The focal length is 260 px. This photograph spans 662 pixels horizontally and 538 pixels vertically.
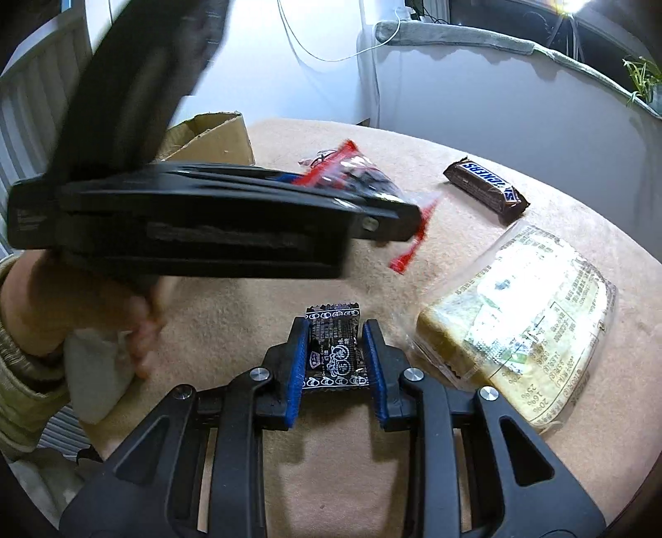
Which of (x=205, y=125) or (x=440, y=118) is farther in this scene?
(x=440, y=118)

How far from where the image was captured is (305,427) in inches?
3.69

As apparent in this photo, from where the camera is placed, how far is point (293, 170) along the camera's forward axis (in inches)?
9.58

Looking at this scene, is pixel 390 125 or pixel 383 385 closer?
pixel 383 385

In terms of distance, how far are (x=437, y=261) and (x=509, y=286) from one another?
59mm

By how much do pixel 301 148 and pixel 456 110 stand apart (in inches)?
19.49

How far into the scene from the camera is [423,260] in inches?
5.85

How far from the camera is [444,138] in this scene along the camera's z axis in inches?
23.17

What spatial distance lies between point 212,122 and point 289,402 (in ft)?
1.14

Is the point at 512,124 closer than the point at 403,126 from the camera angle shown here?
Yes

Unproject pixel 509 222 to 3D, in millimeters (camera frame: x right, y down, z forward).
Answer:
(138, -31, 162)

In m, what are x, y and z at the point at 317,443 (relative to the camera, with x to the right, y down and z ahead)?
(-0.006, 0.077, 0.089)

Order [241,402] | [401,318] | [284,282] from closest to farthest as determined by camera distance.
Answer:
[241,402], [401,318], [284,282]

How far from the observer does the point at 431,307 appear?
0.309ft

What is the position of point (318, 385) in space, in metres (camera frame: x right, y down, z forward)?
(-0.005, 0.051, 0.098)

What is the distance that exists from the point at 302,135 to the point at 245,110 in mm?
184

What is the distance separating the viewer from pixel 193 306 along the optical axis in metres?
0.14

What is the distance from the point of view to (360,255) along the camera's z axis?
0.16 meters

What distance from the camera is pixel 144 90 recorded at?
5.6 centimetres

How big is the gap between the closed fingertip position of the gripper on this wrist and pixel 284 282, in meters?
0.04

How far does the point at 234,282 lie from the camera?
15.3cm

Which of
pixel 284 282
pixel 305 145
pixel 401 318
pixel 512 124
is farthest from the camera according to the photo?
pixel 512 124

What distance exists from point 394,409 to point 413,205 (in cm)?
8.1

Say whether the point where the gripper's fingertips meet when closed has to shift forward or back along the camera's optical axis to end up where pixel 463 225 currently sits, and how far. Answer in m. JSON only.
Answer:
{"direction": "forward", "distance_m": 0.035}

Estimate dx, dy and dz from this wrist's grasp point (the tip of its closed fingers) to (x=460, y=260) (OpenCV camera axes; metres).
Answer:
(0.080, -0.038, 0.016)

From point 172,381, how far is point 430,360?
5.29 inches

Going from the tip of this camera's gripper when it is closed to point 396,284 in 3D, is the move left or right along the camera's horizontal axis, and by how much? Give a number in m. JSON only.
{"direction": "right", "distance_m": 0.036}
